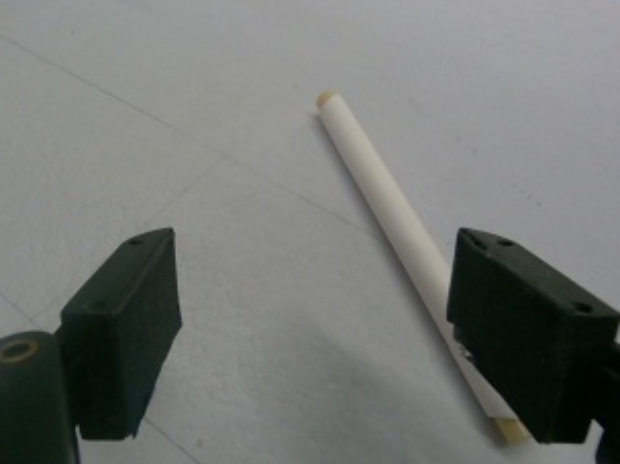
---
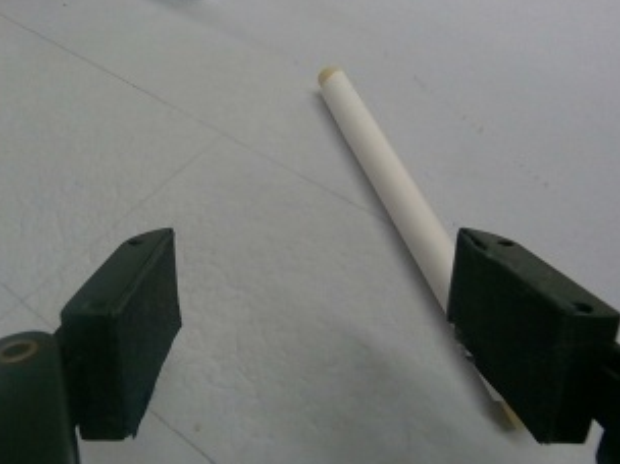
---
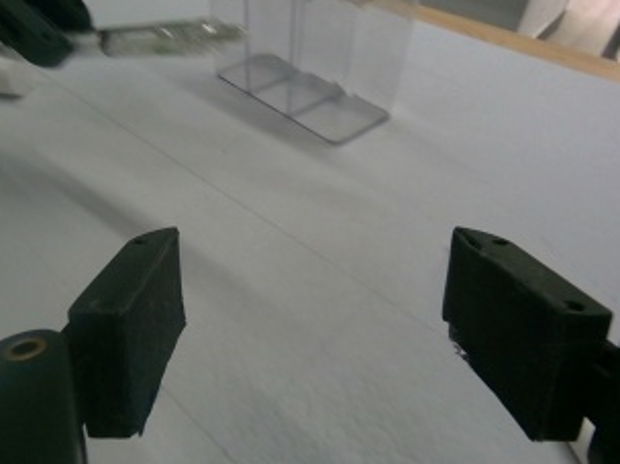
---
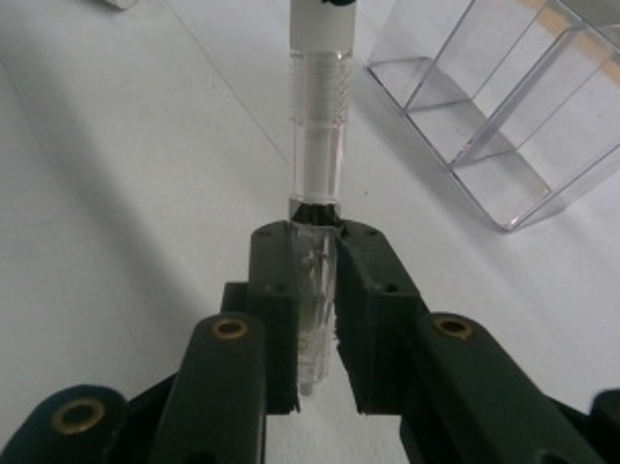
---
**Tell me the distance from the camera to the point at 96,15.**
Somewhere near 21.4cm.

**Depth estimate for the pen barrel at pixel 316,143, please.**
I'd say 9.3cm.

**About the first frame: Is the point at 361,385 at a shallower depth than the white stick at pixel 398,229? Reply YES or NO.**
YES

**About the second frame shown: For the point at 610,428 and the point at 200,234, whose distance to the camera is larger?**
Looks like the point at 200,234.

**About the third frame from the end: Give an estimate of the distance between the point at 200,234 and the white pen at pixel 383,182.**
~6.6cm

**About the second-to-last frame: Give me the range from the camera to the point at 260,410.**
Its depth is about 15.9cm.

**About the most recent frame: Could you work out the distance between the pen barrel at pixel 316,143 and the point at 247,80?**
Estimated: 14.6cm.

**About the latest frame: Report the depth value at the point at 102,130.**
The camera is 17.7cm from the point at 102,130.

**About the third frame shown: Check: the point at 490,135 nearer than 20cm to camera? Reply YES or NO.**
NO

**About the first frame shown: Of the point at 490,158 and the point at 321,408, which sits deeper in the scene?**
That would be the point at 490,158.

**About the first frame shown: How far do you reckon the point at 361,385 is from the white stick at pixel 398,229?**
Roughly 5.5cm.

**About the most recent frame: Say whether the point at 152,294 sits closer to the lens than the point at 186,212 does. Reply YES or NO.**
YES

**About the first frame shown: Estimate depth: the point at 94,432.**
It's 6.7cm away.

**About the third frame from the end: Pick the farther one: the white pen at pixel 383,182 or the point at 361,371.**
The white pen at pixel 383,182 lies farther out.

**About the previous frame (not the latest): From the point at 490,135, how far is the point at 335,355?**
Approximately 19.5cm.

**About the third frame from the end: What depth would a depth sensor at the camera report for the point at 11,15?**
Around 20.5cm.

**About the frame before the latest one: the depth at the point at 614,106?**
Estimated at 33.5cm.

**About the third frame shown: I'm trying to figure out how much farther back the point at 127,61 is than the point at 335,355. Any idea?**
Depth difference is 16.0cm.

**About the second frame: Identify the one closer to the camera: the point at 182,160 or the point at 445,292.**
The point at 445,292, I think.

